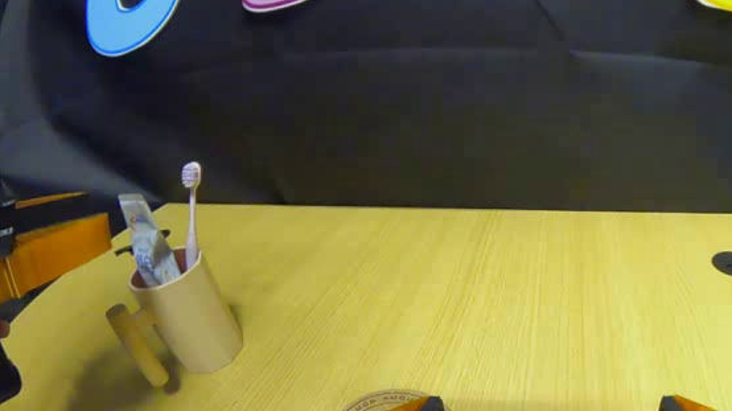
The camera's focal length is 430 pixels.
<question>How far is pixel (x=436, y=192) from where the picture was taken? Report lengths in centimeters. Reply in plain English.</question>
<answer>The z-distance from the camera to pixel (x=436, y=192) is 57.3cm.</answer>
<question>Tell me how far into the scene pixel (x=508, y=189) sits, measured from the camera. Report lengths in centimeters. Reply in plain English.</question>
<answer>Looking through the camera, pixel (x=508, y=189) is about 52.7cm away.</answer>
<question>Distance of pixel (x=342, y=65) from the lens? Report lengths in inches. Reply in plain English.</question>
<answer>From the viewpoint of this photo, pixel (x=342, y=65) is 19.7in away.</answer>
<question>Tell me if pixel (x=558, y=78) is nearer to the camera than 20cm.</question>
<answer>No.</answer>
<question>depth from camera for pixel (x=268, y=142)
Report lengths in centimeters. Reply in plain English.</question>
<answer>Pixel (x=268, y=142) appears at a camera distance of 62.5cm.</answer>
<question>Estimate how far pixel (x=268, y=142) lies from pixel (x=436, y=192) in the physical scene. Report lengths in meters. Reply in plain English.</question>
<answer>The actual distance between pixel (x=436, y=192) and pixel (x=268, y=142) is close to 0.266m.</answer>
